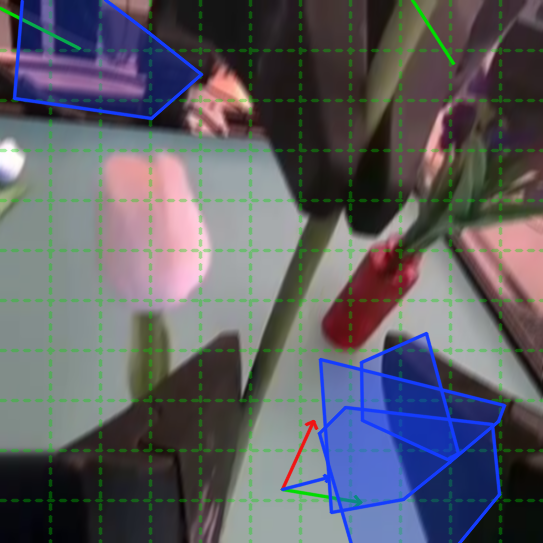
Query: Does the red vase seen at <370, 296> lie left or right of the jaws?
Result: right
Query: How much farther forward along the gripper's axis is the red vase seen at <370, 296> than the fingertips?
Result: 33.1 centimeters
